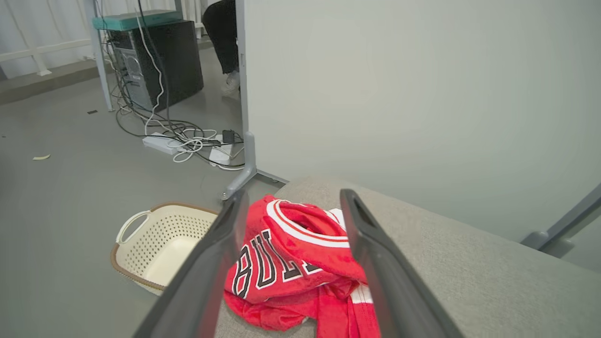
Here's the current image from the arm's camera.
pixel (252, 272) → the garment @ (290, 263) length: 1.9 inches.
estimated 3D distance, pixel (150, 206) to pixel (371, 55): 33.5 inches.
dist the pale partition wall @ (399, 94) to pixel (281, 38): 13.8 inches.
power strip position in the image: (161, 144)
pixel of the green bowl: No green bowl in view.
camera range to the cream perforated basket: 25.9 inches.
